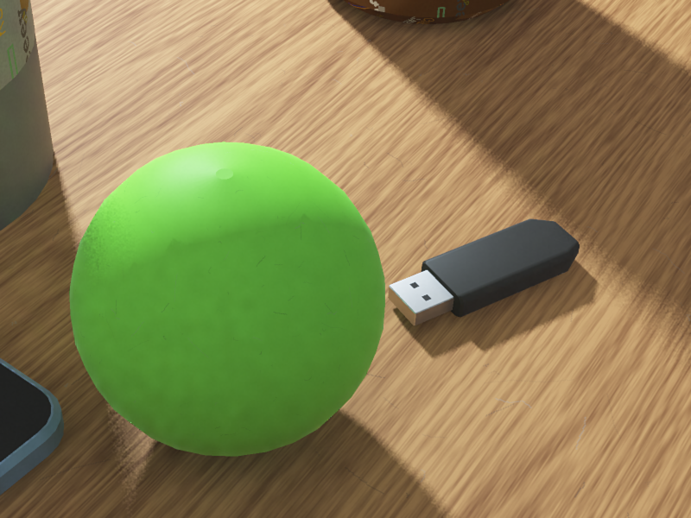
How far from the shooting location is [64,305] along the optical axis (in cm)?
30.1

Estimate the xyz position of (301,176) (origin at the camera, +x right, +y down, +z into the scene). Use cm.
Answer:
(-0.9, -1.7, 24.1)

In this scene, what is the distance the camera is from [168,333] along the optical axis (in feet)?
0.736

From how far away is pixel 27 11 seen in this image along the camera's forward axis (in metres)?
0.309

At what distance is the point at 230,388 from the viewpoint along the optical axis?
0.746 feet

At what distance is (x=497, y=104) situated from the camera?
0.376 metres

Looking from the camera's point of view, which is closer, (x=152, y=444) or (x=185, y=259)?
(x=185, y=259)

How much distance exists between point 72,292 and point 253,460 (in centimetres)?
5.6

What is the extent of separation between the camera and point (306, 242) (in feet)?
0.755

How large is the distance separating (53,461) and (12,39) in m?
0.108

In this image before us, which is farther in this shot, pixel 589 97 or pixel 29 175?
pixel 589 97

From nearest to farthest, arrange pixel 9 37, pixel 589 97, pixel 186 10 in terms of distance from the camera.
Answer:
1. pixel 9 37
2. pixel 589 97
3. pixel 186 10

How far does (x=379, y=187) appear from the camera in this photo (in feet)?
1.120

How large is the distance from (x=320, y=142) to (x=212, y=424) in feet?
0.467

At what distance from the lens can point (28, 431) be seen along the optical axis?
10.21 inches

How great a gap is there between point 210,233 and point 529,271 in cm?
10.9

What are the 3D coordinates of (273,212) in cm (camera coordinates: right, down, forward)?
(-1.4, -0.9, 23.0)
